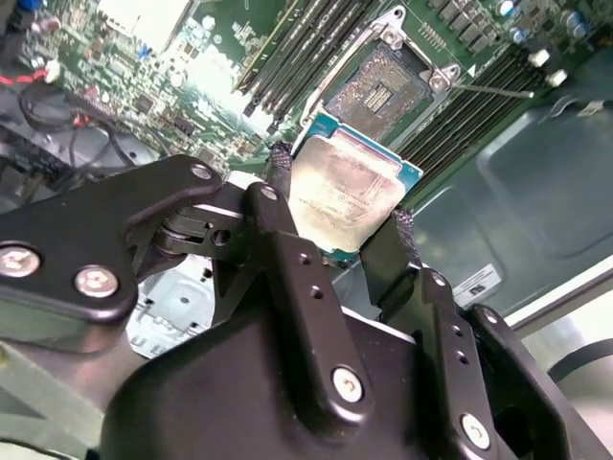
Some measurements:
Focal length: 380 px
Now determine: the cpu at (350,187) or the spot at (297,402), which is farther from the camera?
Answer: the cpu at (350,187)
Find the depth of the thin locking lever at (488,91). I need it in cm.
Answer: 26.7 centimeters
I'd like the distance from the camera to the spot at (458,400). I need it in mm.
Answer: 72 millimeters
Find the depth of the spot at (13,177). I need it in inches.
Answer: 9.3 inches
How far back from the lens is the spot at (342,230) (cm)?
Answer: 15.2 centimeters
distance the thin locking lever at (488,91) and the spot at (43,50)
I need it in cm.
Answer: 31.5 centimeters
